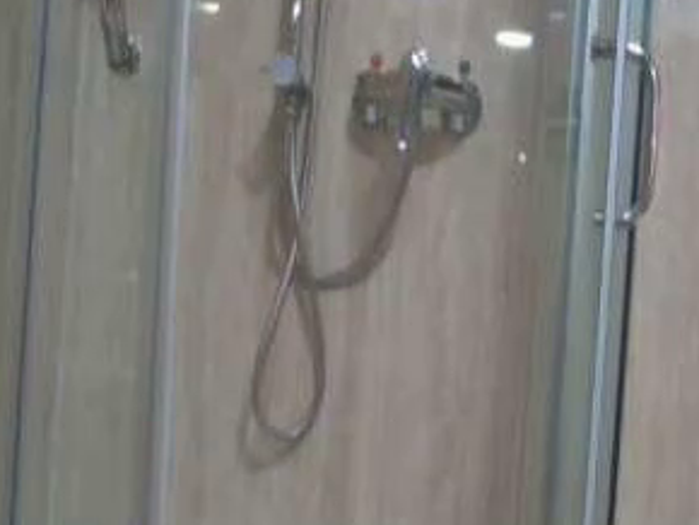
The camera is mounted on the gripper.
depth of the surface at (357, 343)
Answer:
124.8 cm
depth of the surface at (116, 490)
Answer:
57.2 cm
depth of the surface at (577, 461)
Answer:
88.4 cm
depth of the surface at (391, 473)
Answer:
122.2 cm
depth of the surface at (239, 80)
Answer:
131.2 cm
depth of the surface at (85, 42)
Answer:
57.8 cm
